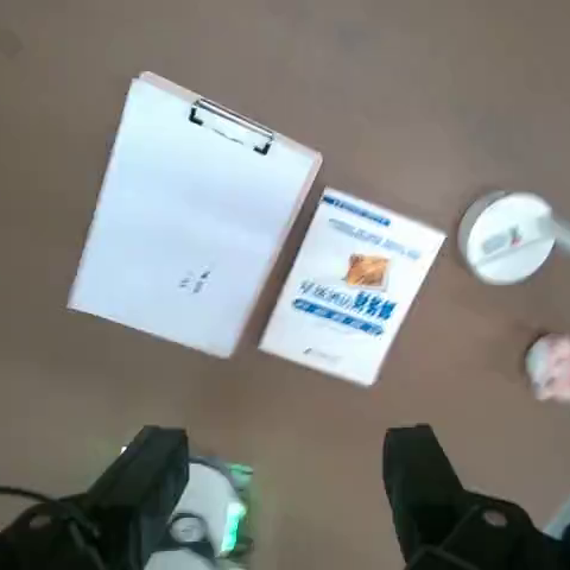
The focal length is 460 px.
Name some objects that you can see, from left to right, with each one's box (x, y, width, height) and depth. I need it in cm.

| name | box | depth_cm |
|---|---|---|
| clipboard with white paper | [68, 72, 254, 285] | 55.8 |
| white blue book | [260, 189, 185, 197] | 60.4 |

